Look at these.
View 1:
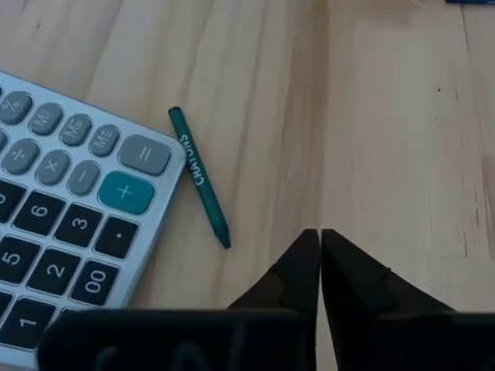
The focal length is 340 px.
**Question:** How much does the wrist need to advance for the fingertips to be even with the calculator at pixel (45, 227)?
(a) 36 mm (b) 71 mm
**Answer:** a

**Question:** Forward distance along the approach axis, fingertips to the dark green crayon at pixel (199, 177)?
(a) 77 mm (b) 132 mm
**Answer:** a

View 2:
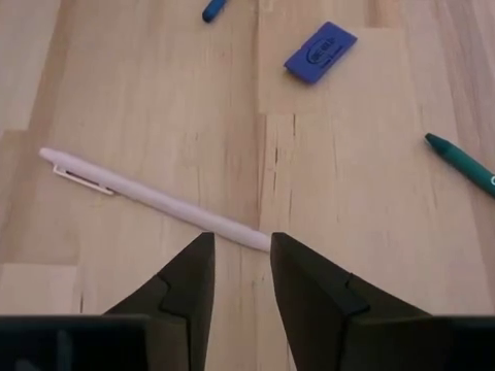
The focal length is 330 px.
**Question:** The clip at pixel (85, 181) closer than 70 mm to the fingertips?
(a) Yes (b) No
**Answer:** b

